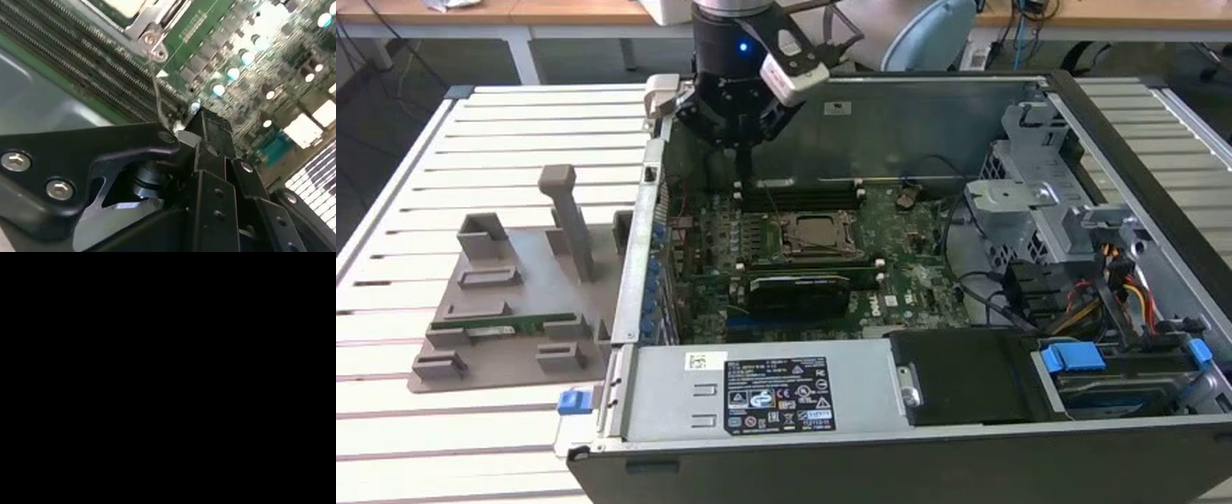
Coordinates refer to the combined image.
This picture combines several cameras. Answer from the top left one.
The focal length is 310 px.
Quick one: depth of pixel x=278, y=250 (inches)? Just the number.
3.1
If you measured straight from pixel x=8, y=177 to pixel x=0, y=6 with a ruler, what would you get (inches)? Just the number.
6.9
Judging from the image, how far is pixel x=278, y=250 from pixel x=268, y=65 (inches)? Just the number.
6.4
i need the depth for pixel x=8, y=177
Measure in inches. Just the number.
2.7
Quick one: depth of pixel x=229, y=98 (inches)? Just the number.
9.0
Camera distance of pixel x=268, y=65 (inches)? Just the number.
8.5
